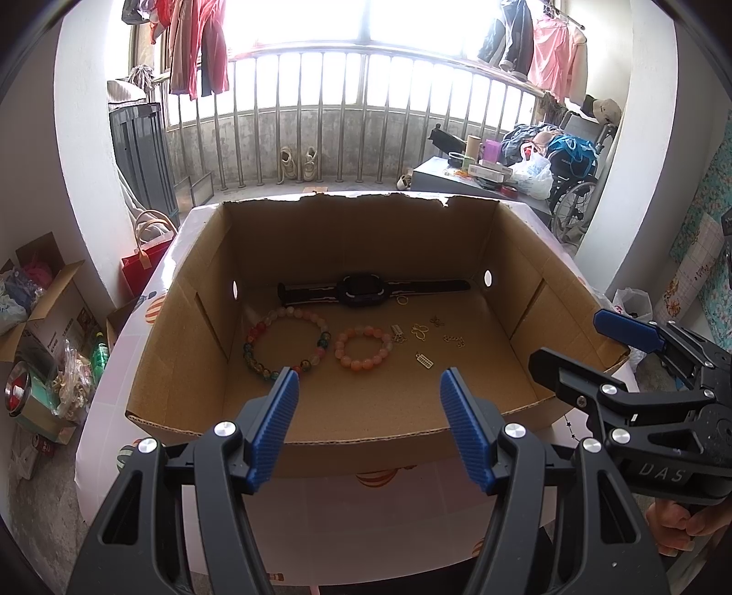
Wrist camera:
Q1. Which is closer to where the photo was taken from, the spot at (306,265) or the spot at (201,123)?
A1. spot at (306,265)

Q2. Is the separation between the spot at (415,83) and the camera under 270cm? True or false?
A2. true

Q3. What's the z-distance of the spot at (453,495) from the camera in cm? Roughly is fine. Leave out the unit.
A3. 17

Q4. checking depth order, the spot at (229,110) or the spot at (478,386) nearer the camera?
A4. spot at (478,386)

